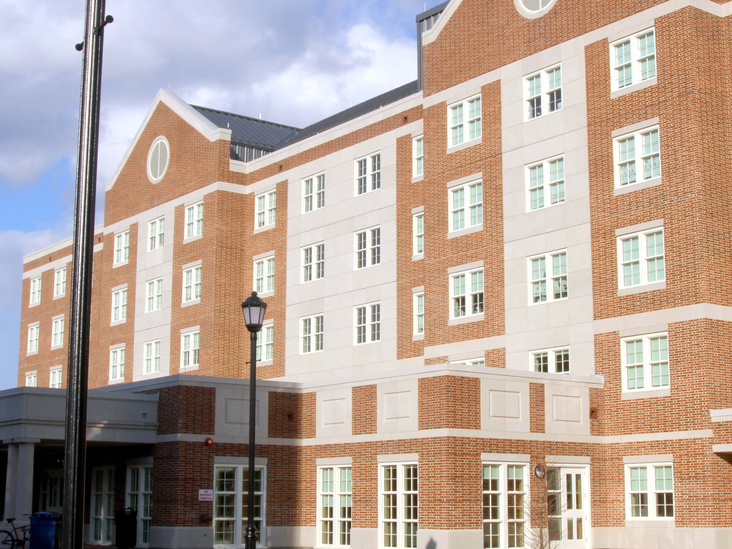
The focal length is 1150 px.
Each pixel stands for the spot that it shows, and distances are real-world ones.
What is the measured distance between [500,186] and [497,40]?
4818 millimetres

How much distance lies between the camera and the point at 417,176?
1563 inches

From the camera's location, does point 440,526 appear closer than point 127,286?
Yes

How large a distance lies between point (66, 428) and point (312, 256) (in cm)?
3529

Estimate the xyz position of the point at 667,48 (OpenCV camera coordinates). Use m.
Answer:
(8.20, -6.14, 31.11)

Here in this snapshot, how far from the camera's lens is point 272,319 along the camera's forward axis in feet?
151

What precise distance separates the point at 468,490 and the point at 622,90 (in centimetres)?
1216

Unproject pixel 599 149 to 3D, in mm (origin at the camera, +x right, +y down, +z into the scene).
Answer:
(6657, -3563, 32710)

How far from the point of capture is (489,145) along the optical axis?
36145mm

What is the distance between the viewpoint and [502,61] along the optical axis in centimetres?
3614

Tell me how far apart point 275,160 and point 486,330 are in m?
15.3

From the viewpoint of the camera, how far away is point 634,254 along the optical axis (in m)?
31.6

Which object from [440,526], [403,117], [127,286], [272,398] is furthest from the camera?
[127,286]

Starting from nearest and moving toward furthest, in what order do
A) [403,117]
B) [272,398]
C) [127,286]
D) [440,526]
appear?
1. [440,526]
2. [272,398]
3. [403,117]
4. [127,286]

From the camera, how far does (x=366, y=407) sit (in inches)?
1263

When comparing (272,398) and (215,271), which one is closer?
(272,398)

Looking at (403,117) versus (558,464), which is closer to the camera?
(558,464)

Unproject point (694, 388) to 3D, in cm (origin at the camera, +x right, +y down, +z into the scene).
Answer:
(839, 292, 2917)

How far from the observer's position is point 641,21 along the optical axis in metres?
32.0

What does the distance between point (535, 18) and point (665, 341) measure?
36.6 feet

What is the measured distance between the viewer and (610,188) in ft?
106

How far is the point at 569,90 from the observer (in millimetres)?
33881

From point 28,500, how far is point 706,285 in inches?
749
